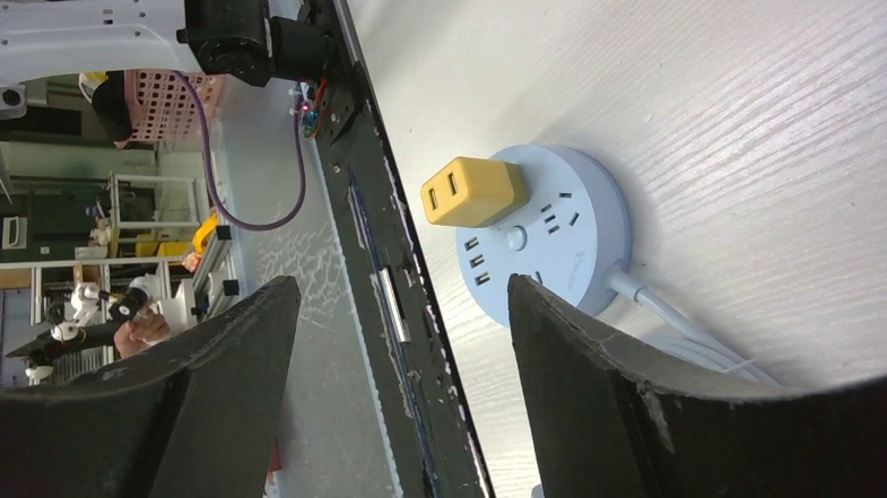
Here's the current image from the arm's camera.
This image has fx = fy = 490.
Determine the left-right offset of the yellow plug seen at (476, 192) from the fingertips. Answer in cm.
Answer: 3.8 centimetres right
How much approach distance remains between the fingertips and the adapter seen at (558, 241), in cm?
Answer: 7.6 centimetres
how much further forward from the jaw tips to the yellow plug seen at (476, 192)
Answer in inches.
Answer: 3.6 inches
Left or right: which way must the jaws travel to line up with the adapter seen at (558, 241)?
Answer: right
